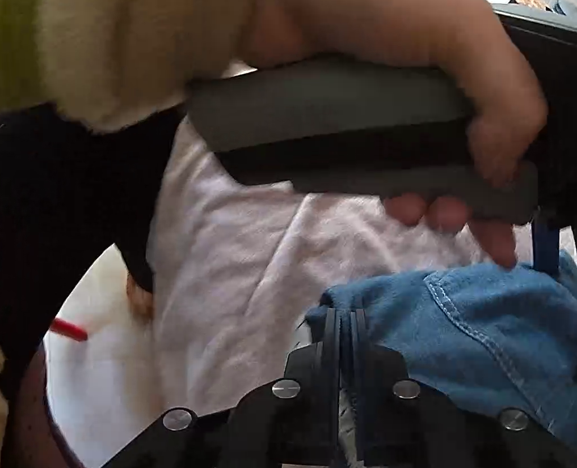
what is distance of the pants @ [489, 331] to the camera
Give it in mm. 126
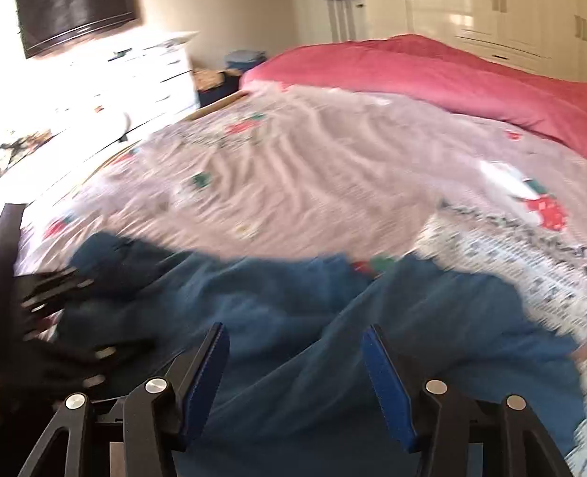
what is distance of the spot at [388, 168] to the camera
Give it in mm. 385
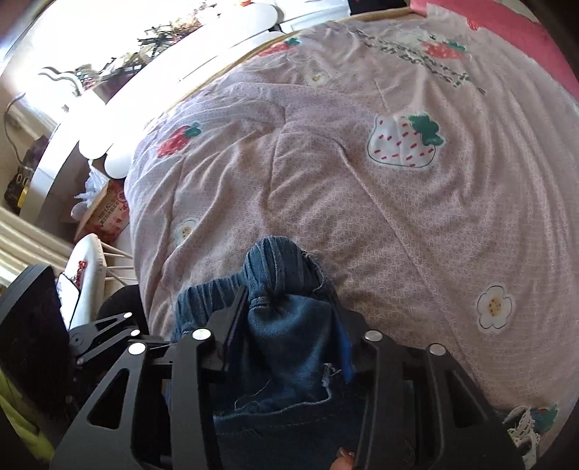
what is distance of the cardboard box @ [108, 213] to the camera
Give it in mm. 1002
